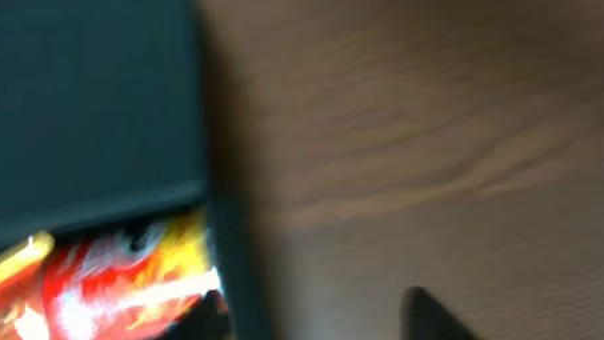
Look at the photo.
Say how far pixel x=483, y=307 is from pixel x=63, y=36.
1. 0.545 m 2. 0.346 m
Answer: 2
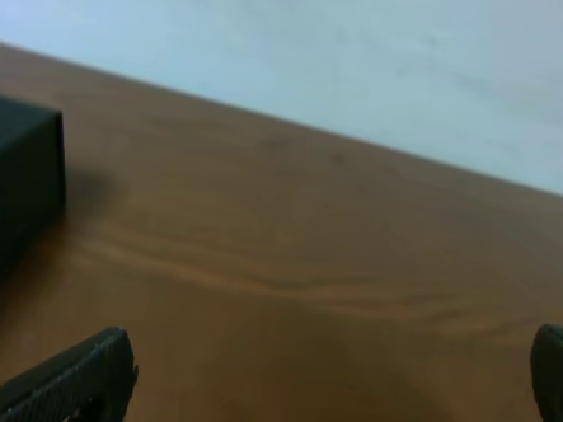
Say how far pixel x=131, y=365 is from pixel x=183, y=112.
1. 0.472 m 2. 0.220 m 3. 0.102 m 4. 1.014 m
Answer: 1
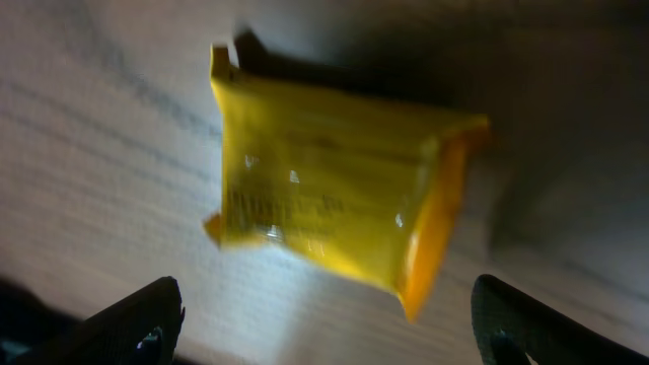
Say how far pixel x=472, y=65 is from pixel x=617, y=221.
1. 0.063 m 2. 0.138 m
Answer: 1
